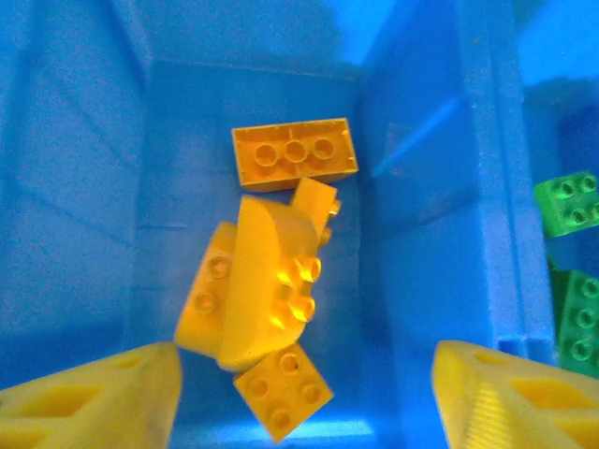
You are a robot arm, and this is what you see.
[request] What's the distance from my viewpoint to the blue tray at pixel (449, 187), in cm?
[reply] ~12.9 centimeters.
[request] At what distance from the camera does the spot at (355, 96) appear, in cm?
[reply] ~23.1 centimeters.
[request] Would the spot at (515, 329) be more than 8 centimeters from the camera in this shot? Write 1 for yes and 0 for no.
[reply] 1
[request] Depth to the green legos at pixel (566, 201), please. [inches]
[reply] ~8.0 inches.
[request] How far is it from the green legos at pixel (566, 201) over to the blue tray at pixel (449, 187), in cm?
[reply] ~12.2 centimeters.
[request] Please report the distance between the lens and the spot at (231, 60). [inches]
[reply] ~8.5 inches.
